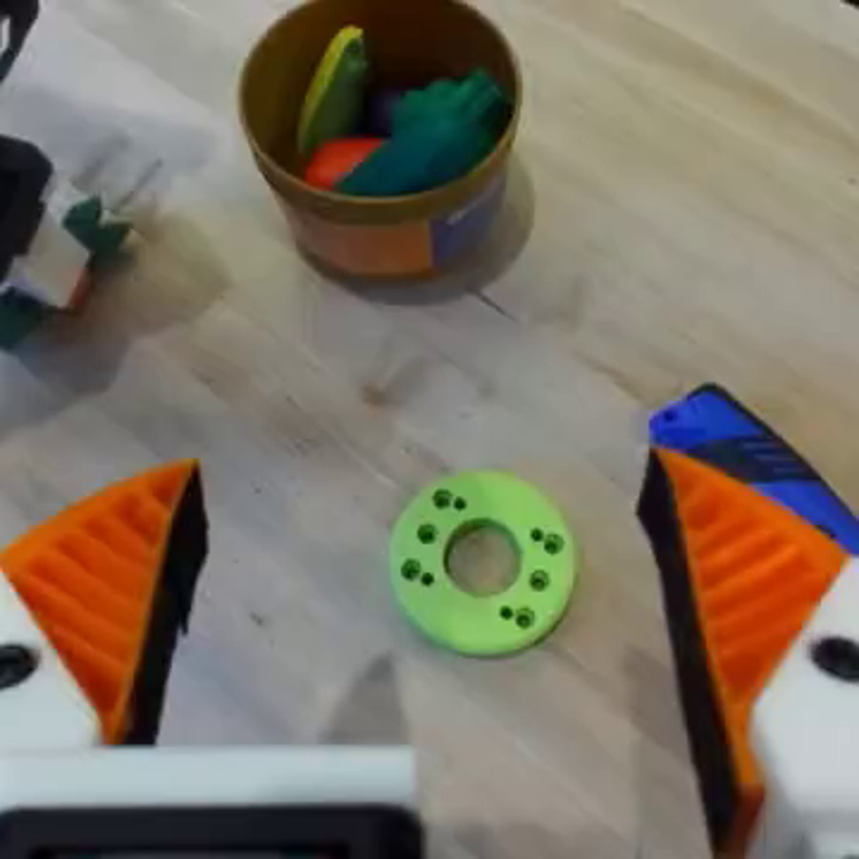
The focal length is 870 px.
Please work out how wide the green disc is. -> about 3.5 in
